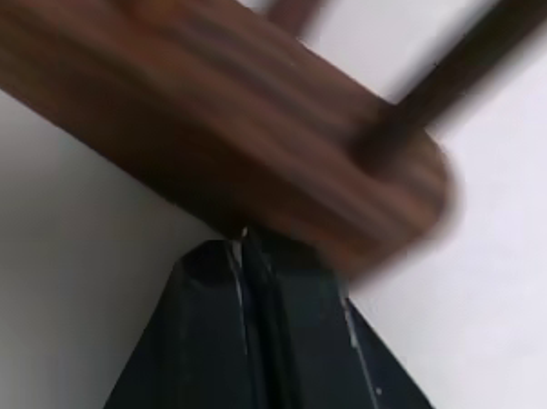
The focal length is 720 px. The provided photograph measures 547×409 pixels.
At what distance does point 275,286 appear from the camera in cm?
7.4

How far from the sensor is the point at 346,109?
0.098 metres

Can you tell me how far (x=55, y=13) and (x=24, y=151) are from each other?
1.9cm

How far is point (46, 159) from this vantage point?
0.096 m

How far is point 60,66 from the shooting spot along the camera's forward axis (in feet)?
0.304

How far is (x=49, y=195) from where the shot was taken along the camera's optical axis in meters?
0.095

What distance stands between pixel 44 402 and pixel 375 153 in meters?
0.051

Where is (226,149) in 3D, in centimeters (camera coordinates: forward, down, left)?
(9.1, -0.7, 0.6)

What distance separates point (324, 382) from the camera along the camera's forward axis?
6.5cm

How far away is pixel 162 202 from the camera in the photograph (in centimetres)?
10.2

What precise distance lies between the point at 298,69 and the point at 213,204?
0.85 inches

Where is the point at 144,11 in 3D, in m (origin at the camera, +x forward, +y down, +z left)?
(0.090, -0.024, 0.016)

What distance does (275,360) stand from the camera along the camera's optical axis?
0.067 metres

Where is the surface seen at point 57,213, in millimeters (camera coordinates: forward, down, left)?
(95, 1, 29)

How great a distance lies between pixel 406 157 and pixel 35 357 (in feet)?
0.176

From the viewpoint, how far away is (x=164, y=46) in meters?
0.091
